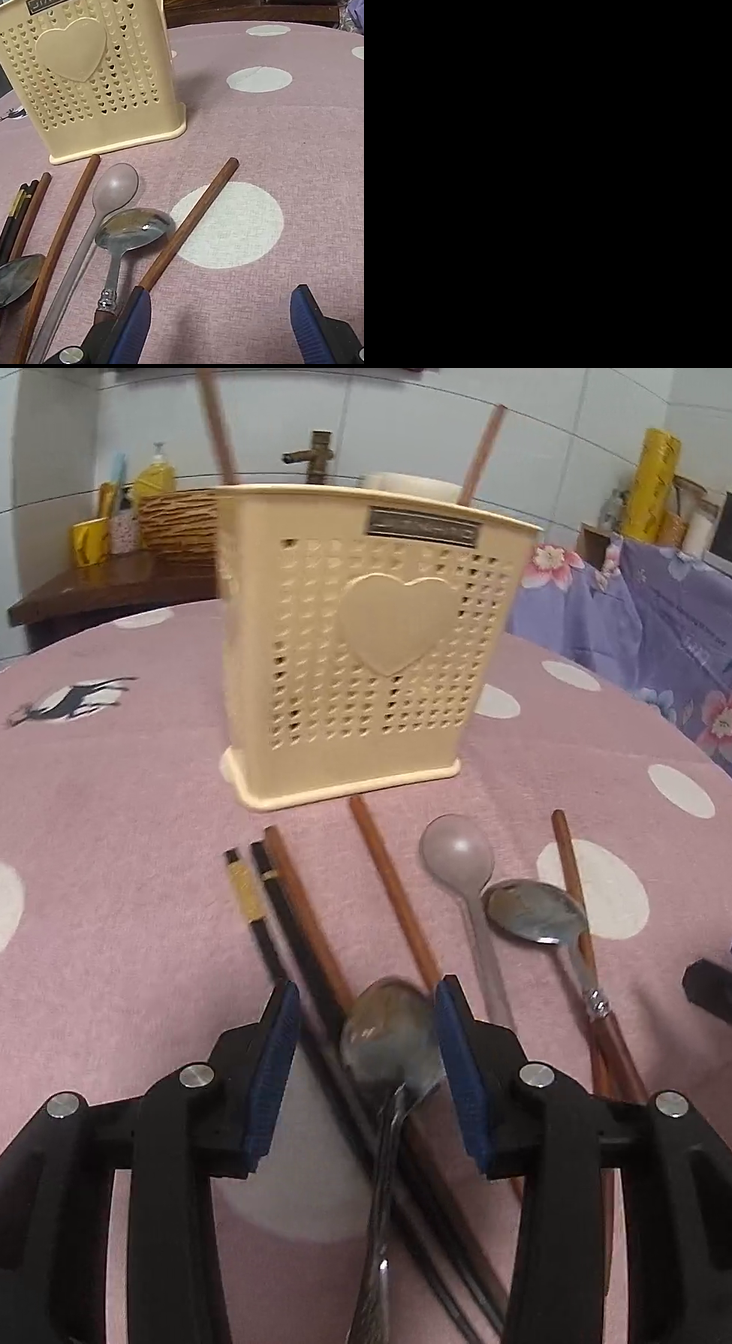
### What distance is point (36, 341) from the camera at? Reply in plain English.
It's roughly 15.8 cm from the lens.

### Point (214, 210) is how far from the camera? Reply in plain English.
20.4 cm.

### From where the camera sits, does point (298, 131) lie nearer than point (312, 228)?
nope

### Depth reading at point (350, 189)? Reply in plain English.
It's 19.1 cm away.

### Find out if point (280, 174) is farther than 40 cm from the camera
nope

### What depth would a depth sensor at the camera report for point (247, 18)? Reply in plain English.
That's 66.8 cm.

